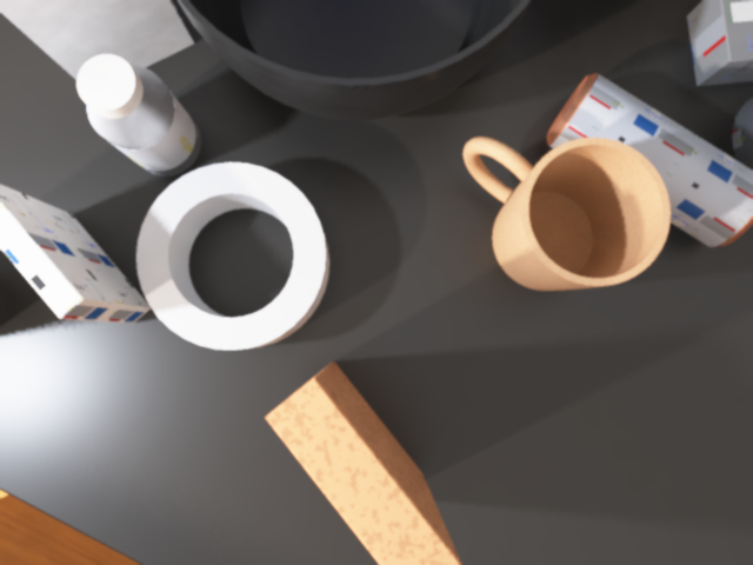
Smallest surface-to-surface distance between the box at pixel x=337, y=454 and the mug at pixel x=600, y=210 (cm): 12.4
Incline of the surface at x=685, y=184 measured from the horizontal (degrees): 28
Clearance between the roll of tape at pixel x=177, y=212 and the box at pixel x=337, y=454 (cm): 3.2
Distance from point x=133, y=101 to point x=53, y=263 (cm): 9.4
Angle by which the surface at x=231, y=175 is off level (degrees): 0
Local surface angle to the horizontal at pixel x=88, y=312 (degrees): 90
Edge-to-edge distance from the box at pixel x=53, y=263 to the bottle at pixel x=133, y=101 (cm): 5.6
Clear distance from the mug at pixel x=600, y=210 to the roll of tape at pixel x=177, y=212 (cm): 9.7
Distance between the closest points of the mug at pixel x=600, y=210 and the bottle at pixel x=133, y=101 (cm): 17.3
